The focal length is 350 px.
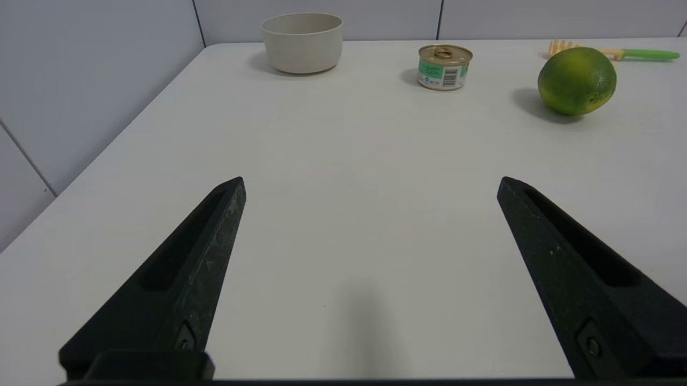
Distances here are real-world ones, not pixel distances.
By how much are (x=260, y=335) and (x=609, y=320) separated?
166mm

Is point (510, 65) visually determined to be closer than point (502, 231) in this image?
No

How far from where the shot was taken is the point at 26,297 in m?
0.215

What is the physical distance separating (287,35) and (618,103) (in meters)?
0.401

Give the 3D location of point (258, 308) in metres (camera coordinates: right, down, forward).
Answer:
(-0.050, 0.067, 0.205)

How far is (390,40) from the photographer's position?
587 millimetres

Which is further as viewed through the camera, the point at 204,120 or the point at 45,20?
the point at 204,120

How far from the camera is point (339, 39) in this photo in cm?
47.2

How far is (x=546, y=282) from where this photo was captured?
0.310 feet

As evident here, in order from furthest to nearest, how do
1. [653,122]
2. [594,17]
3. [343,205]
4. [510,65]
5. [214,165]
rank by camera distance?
[594,17], [510,65], [653,122], [214,165], [343,205]

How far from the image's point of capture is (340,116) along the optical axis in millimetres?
386

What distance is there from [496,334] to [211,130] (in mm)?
323

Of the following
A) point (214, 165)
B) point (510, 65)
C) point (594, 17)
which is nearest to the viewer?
point (214, 165)

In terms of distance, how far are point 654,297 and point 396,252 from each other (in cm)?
16.6

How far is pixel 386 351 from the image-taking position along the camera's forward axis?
0.183 m

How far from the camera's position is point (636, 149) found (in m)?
0.324

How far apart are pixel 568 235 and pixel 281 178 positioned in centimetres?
23.8

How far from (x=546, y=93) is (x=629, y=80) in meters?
0.175

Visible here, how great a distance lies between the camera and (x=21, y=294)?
0.711 ft

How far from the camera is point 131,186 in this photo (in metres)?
0.298

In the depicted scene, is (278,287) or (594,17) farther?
(594,17)

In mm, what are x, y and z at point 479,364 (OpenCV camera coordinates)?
(70, 87, 176)

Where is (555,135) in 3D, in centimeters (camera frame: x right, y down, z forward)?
(21.5, -6.0, 34.6)
